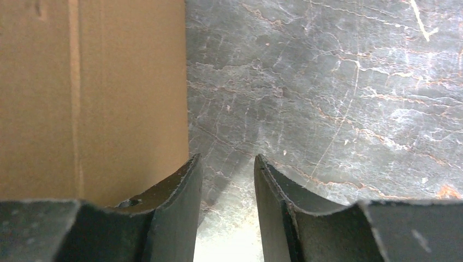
Prompt: How far must the fingertips go to be at the cardboard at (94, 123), in cm? Don't use digits.
Response: eight centimetres

